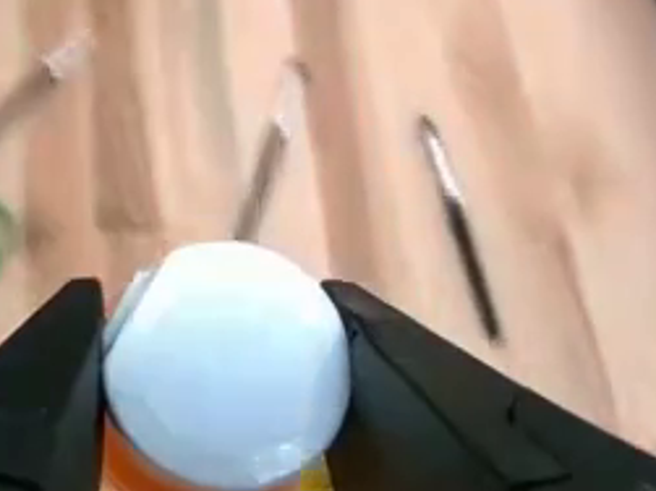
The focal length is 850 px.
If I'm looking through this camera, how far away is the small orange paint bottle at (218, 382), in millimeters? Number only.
89
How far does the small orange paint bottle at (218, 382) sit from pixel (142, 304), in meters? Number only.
0.012
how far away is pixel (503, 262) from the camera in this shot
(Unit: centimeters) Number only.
50.6
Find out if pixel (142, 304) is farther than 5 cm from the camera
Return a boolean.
true
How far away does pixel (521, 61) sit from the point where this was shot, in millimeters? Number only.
551
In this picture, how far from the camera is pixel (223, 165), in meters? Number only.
0.504
